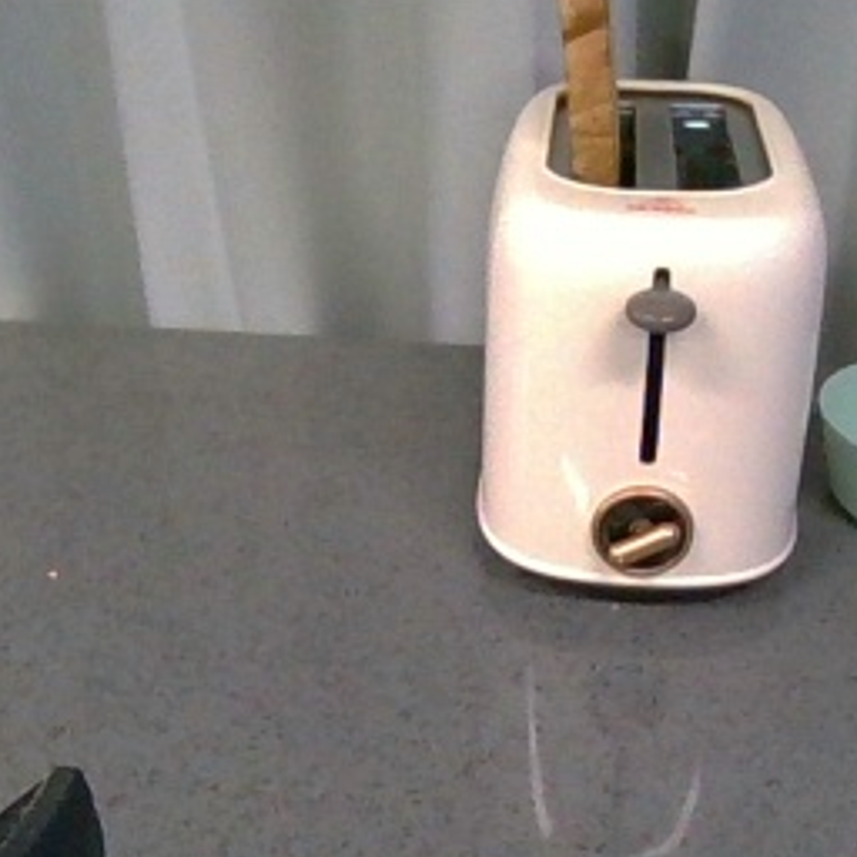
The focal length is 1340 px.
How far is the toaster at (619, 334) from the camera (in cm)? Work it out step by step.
True span ~ 12.3 cm
Opposite edges: (486, 329), (814, 342)
Span in the image = sqrt((814 - 486)**2 + (342 - 329)**2) = 328 px
Distance = focal length * true span / span in the image = 1340 * 12.3 / 328 = 50.2 cm
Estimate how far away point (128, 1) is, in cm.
68.3
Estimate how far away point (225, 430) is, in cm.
69.1
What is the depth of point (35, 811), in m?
0.09
